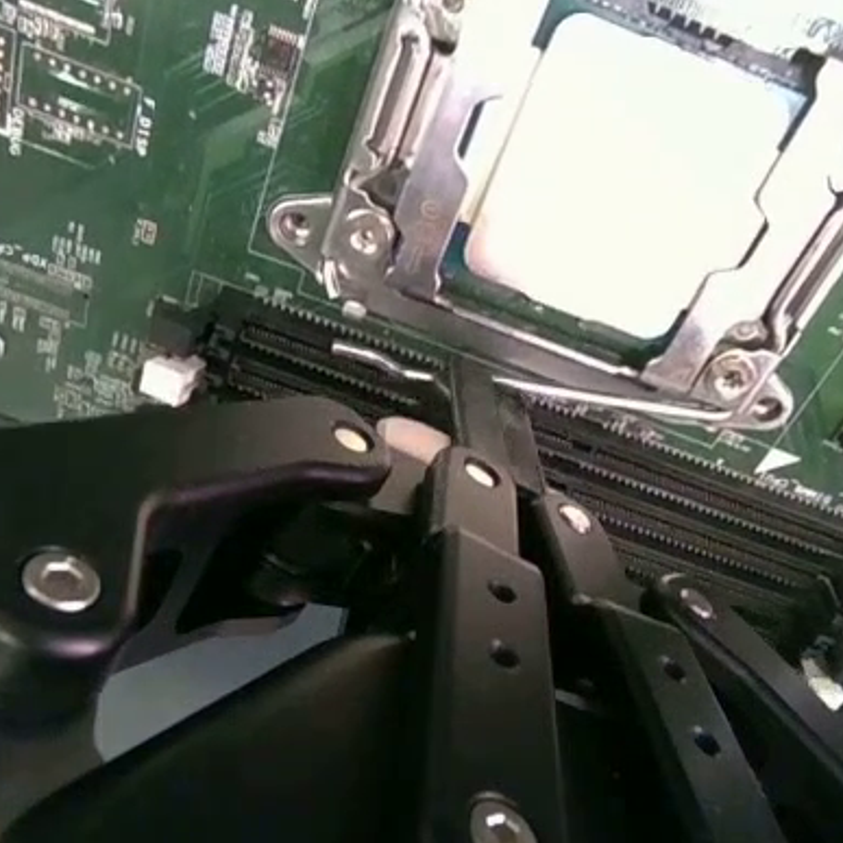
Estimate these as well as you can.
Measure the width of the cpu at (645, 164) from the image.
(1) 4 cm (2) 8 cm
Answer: 1
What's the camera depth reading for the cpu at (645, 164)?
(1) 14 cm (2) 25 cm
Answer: 1
